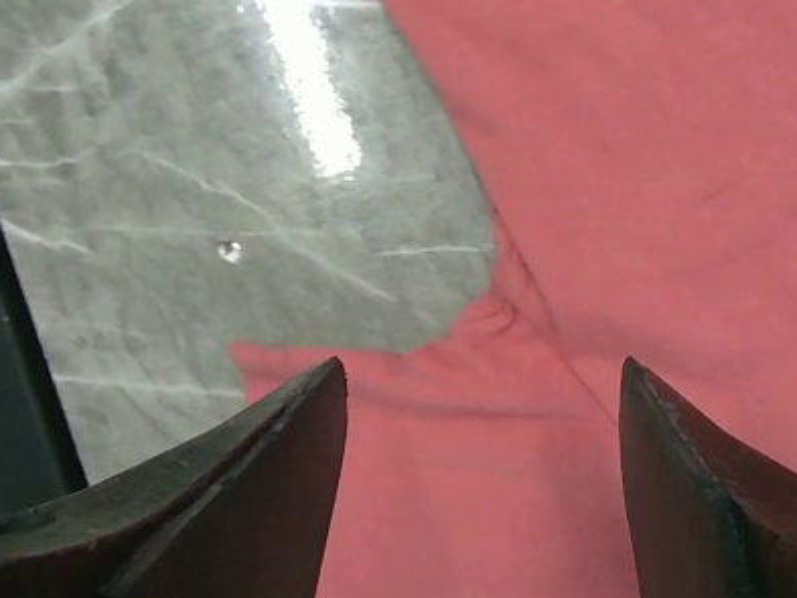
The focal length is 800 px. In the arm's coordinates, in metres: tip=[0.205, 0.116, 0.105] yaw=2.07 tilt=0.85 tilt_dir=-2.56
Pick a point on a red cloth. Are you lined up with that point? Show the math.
Red cloth: pixel (785, 69)
Going straight down, the gripper lands at: (519, 334)
Gap right in the image ≈ 0.078 m
Gap up in the image ≈ 0.078 m
Image right, in the arm's axes = (cos(yaw), sin(yaw)) = (cos(2.07), sin(2.07)) = (-0.479, 0.878)
Image up, in the arm's axes = (-sin(yaw), cos(yaw)) = (-0.878, -0.479)
Move = gap right · image right + gap up · image up = 0.078 · (-0.479, 0.878) + 0.078 · (-0.878, -0.479) = (-0.106, 0.031) m
Goal = tip + move = (0.205, 0.116) + (-0.106, 0.031) = (0.099, 0.147) m
Distance to move = √((-0.106)² + 0.031²) = 0.110 m
Lined up (within 0.02 m)? 0.110 ≥ 0.02, so no
